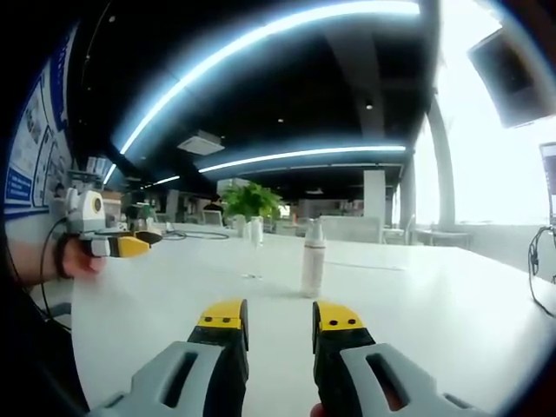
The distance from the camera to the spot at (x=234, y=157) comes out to 4.51 m.
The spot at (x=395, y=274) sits 0.39 m from the camera.
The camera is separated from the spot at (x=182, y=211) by 4.76 m.
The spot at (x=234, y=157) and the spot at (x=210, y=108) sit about 1.90 m from each other.
